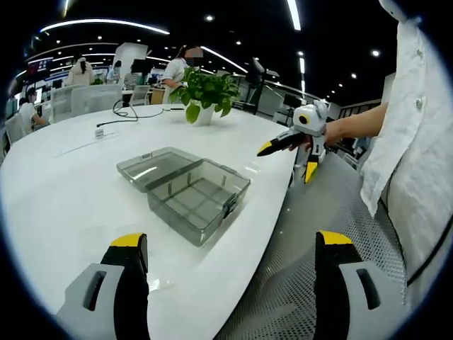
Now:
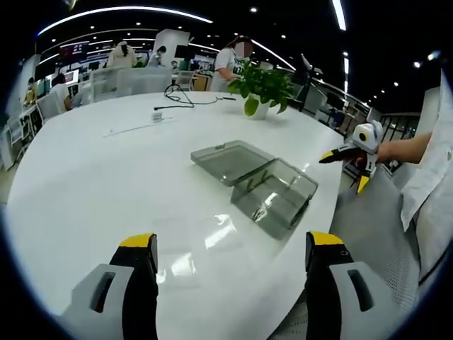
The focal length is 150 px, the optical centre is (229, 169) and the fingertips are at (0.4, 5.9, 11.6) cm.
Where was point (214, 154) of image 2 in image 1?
[141, 164]
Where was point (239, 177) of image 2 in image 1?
[151, 182]
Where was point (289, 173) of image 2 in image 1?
[219, 173]
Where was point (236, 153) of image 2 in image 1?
[164, 160]
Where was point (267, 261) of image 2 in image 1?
[185, 269]
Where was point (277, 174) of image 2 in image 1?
[206, 176]
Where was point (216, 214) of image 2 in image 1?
[133, 221]
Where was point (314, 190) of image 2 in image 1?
[245, 187]
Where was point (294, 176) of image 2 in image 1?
[224, 176]
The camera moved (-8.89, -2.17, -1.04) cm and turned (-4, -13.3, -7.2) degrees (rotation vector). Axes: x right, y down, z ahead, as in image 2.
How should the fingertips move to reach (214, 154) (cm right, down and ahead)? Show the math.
In image 1: (141, 164)
Lens distortion: too large to triangulate
Depth by eye: about 33.0 cm
Right of the camera = (x - centre x) * depth / focal length = (214 - 229) * 33.0 / 150 = -3.3 cm
Down from the camera = (y - centre y) * depth / focal length = (154 - 169) * 33.0 / 150 = -3.3 cm
Offset = (right, down, depth) - fingertips = (-3.3, -3.3, 33.0) - (0.4, 5.9, 11.6) = (-3.7, -9.2, 21.4) cm
Between the fingers? no
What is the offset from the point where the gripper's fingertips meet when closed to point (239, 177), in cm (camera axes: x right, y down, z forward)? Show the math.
In image 1: (151, 182)
Lens distortion: too large to triangulate
Depth by eye: about 25.5 cm
Right of the camera = (x - centre x) * depth / focal length = (239 - 229) * 25.5 / 150 = 1.7 cm
Down from the camera = (y - centre y) * depth / focal length = (177 - 169) * 25.5 / 150 = 1.4 cm
Offset = (right, down, depth) - fingertips = (1.7, 1.4, 25.5) - (0.4, 5.9, 11.6) = (1.3, -4.5, 13.9) cm
Between the fingers? no
